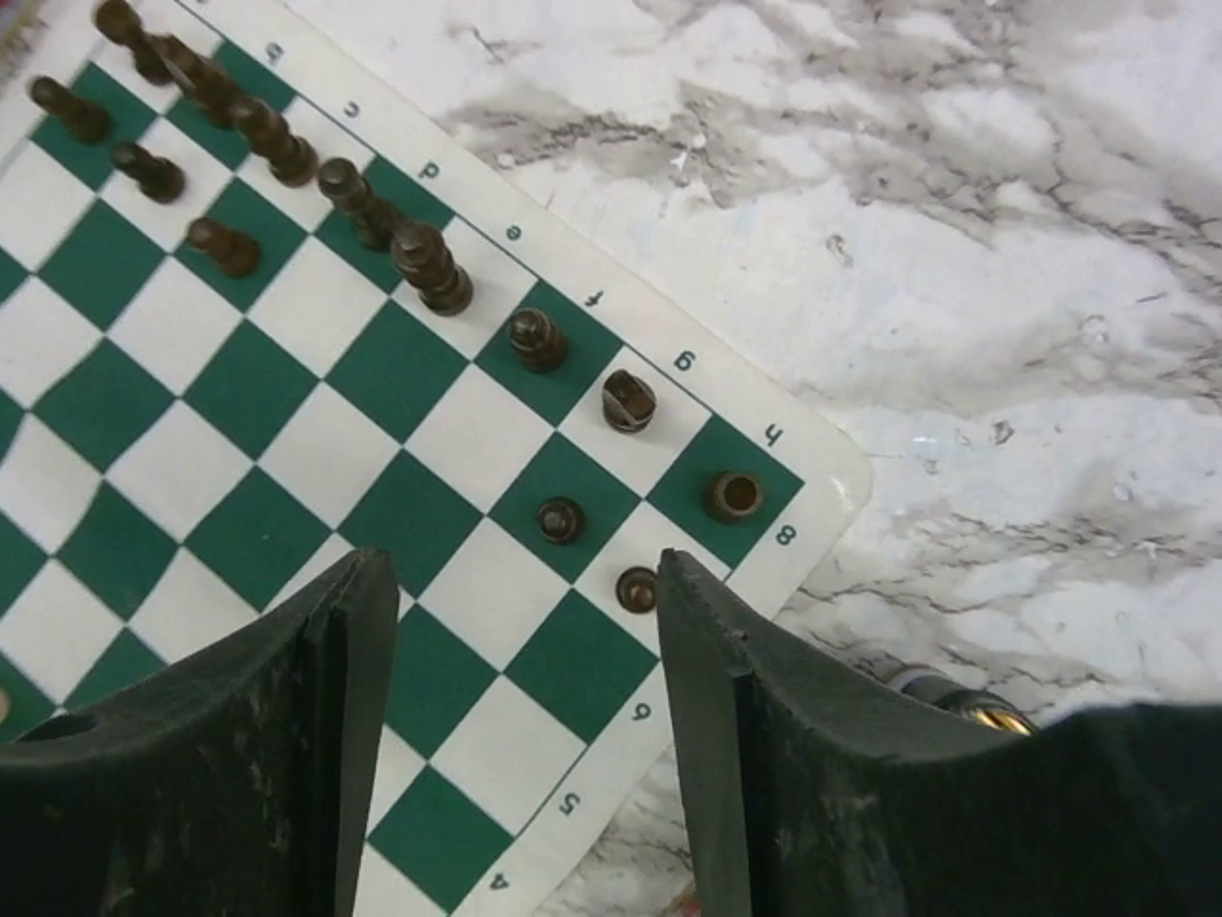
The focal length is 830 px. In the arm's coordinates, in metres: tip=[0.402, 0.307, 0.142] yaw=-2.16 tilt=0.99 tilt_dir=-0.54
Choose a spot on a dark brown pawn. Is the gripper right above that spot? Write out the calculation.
Dark brown pawn: pixel (281, 148)
Where the gripper would land: (569, 565)
Offset right in the image ~ -0.092 m
Offset up in the image ~ 0.137 m
Image right, in the arm's axes = (cos(yaw), sin(yaw)) = (cos(-2.16), sin(-2.16)) = (-0.556, -0.831)
Image up, in the arm's axes = (-sin(yaw), cos(yaw)) = (0.831, -0.556)
Move = offset right * image right + offset up * image up = -0.092 * (-0.556, -0.831) + 0.137 * (0.831, -0.556) = (0.165, 0.000) m
New position = tip + move = (0.402, 0.307) + (0.165, 0.000) = (0.567, 0.307) m
Distance to move = sqrt(0.165**2 + 0.000**2) = 0.165 m
Lined up (within 0.02 m)? 0.165 >= 0.02, so no
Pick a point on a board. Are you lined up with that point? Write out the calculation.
Board: pixel (100, 434)
Where the gripper would land: (569, 565)
Offset right in the image ~ -0.166 m
Offset up in the image ~ 0.048 m
Image right, in the arm's axes = (cos(yaw), sin(yaw)) = (cos(-2.16), sin(-2.16)) = (-0.556, -0.831)
Image up, in the arm's axes = (-sin(yaw), cos(yaw)) = (0.831, -0.556)
Move = offset right * image right + offset up * image up = -0.166 * (-0.556, -0.831) + 0.048 * (0.831, -0.556) = (0.132, 0.111) m
New position = tip + move = (0.402, 0.307) + (0.132, 0.111) = (0.534, 0.418) m
Distance to move = sqrt(0.132**2 + 0.111**2) = 0.172 m
Lined up (within 0.02 m)? 0.172 >= 0.02, so no
